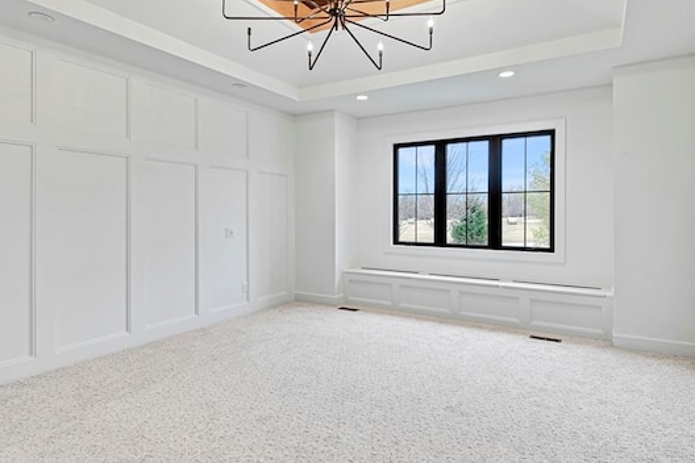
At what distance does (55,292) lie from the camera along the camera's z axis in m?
3.38

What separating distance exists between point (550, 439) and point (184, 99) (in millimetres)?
4153

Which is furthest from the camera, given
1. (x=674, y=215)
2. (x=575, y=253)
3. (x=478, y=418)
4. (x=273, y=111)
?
(x=273, y=111)

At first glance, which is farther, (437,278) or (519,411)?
(437,278)

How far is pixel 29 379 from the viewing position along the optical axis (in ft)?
10.5

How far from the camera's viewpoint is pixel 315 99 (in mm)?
4947

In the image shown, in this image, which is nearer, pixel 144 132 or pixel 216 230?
pixel 144 132

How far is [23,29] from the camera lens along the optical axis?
306 centimetres

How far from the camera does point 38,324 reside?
3.28 metres

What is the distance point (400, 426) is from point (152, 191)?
3.01 m

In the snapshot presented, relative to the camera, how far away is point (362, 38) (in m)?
3.66

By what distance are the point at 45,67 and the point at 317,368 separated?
3071mm

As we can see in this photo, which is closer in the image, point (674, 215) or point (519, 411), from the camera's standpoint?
point (519, 411)

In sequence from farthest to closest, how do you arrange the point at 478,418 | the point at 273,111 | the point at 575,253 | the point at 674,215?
the point at 273,111
the point at 575,253
the point at 674,215
the point at 478,418

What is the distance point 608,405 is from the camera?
107 inches

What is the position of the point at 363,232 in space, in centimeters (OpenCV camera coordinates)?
(23, 0, 589)

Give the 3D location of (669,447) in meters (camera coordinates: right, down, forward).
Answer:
(1.67, 1.12, 2.25)

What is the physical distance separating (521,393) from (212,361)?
2.34 metres

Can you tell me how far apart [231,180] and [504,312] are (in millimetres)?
3296

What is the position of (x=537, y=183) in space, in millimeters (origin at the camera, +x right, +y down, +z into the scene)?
(2138, -544, 4783)

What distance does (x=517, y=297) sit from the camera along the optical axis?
4.43 metres

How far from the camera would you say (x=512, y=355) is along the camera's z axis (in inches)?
143

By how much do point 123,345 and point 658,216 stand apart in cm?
473
